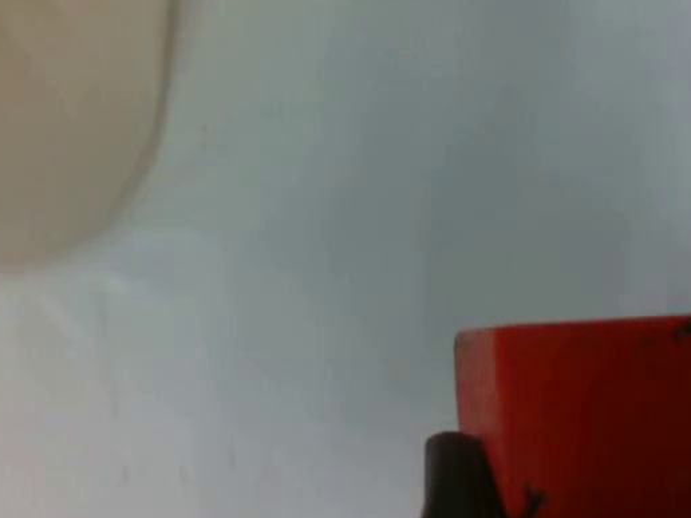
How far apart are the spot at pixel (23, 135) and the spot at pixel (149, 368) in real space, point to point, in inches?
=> 3.2
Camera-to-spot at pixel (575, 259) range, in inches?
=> 9.0
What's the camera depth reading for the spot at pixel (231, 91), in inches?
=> 9.7
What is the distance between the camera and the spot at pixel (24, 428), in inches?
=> 9.0
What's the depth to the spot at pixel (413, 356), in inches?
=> 8.9
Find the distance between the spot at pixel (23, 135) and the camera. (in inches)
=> 9.7
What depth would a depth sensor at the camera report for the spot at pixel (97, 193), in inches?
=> 9.5
